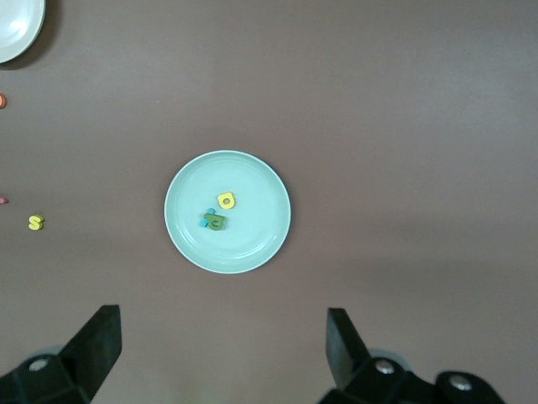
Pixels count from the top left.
How far are the tips of the gripper jaws from the green plate located at (185, 241)? 423 millimetres
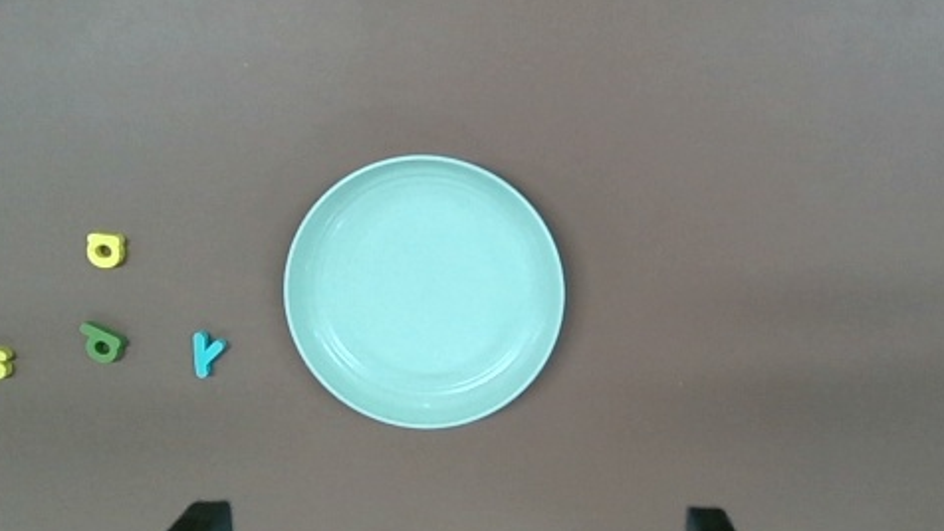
How far are the tips of the gripper jaws from the empty green plate located at (425, 292)? 406 millimetres
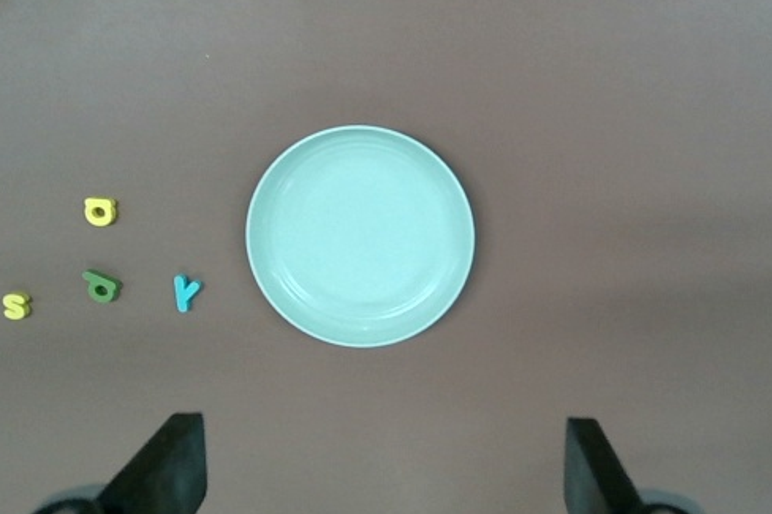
How far are the tips of the gripper jaws from the green plate located at (361, 236)? 396 millimetres
